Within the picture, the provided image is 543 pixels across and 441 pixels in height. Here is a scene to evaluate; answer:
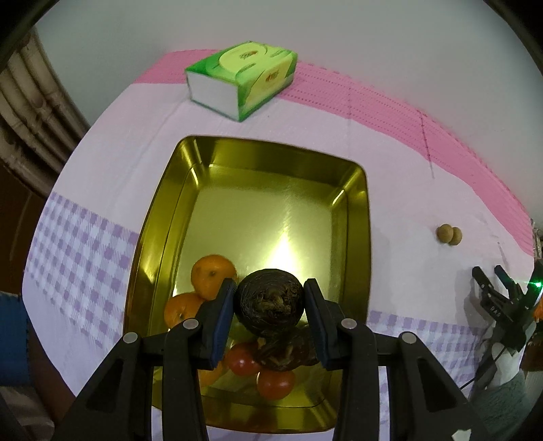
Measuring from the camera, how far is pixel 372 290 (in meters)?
0.188

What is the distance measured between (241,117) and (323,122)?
11.2 cm

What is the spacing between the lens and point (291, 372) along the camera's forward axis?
0.141 meters

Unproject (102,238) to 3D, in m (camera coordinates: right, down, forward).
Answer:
(-0.188, 0.008, 0.180)

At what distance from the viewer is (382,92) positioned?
0.980 ft

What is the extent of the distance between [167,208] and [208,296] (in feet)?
0.283

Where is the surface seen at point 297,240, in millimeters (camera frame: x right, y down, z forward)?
(26, 9, 197)

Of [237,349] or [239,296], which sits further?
[237,349]

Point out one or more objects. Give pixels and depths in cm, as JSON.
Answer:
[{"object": "dark round fruit", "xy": [269, 302], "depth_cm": 10.6}, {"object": "gold tray", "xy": [358, 216], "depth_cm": 17.5}]

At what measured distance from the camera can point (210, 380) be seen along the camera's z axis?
0.129 m

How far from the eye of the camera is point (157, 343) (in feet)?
0.214

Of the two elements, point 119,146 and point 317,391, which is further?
point 119,146

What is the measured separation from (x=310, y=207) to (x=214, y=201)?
0.096 meters

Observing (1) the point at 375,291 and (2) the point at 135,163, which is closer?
(1) the point at 375,291

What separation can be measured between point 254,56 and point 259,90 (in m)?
0.052

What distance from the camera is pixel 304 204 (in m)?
0.208

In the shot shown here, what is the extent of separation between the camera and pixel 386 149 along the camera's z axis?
249mm

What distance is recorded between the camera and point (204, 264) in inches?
6.09
